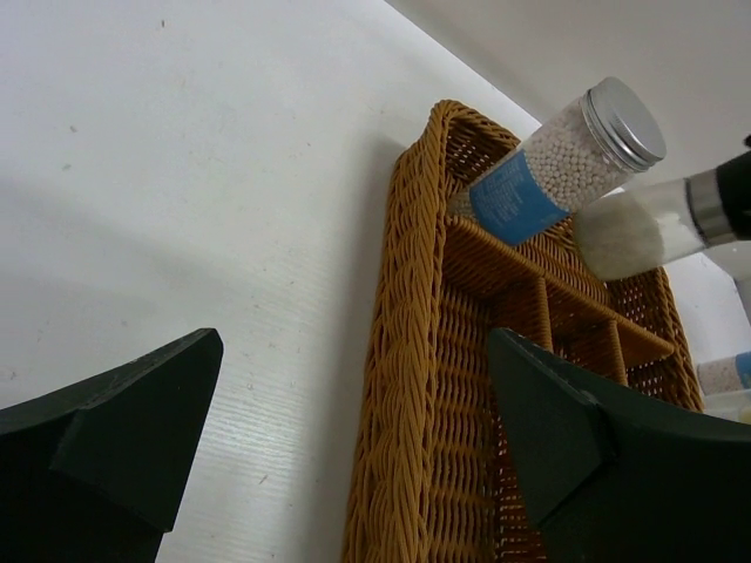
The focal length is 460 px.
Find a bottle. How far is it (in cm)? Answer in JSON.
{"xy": [640, 229], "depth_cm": 30.4}
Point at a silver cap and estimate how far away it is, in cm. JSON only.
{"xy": [622, 123], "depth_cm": 24.5}
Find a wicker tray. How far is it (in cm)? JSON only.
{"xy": [424, 475], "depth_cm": 20.2}
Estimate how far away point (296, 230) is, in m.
0.29
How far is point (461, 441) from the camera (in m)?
0.29
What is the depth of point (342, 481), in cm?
24.2
